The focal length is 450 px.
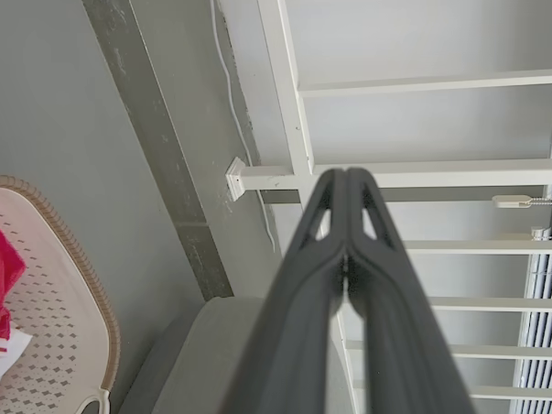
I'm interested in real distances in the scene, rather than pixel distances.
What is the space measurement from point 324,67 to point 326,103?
8.8 centimetres

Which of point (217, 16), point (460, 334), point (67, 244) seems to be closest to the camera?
point (67, 244)

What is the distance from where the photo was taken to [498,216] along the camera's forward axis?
42.26 inches

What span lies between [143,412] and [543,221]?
89.5cm

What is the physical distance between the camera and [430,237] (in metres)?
1.197

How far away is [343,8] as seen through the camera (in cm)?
93.4

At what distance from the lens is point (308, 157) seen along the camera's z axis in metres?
0.900

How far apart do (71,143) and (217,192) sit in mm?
323

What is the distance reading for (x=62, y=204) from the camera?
64.5 cm

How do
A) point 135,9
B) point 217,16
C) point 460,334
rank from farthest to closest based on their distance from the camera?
point 460,334
point 217,16
point 135,9

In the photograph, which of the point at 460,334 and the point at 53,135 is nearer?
the point at 53,135

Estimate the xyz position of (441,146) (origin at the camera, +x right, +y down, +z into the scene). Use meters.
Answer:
(0.421, -0.154, 1.093)

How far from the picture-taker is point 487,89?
967mm

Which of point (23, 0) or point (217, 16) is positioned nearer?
point (23, 0)

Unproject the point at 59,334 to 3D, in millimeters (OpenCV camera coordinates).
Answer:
(-240, 141, 541)

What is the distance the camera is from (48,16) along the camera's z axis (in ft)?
1.970

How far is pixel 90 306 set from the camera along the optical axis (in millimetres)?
521

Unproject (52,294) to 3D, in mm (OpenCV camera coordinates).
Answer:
(-237, 92, 516)

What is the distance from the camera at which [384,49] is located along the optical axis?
0.972 meters

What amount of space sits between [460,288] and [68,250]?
1.063m

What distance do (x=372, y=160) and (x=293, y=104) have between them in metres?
0.403

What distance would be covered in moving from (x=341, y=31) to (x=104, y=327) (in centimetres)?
76.2
